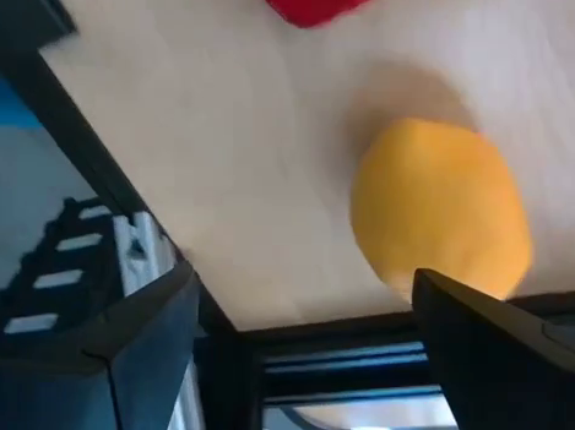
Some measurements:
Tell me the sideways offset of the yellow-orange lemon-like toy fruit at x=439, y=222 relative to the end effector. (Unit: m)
Compared with the fingertips, the yellow-orange lemon-like toy fruit at x=439, y=222 sits off to the side by 0.039 m to the right.

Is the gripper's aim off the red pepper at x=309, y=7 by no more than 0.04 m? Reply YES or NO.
NO.

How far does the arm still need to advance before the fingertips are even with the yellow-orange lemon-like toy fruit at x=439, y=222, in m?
Moving straight along its axis, the tool tip reaches the level of the yellow-orange lemon-like toy fruit at x=439, y=222 after 0.015 m.

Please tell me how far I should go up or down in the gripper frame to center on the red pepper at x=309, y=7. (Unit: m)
In the gripper's own frame, the vertical correction needed to align with the red pepper at x=309, y=7 is 0.069 m up.

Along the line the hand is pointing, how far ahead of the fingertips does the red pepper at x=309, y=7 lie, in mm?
In the pointing direction, the distance still to close between the jaws and the red pepper at x=309, y=7 is 19 mm.

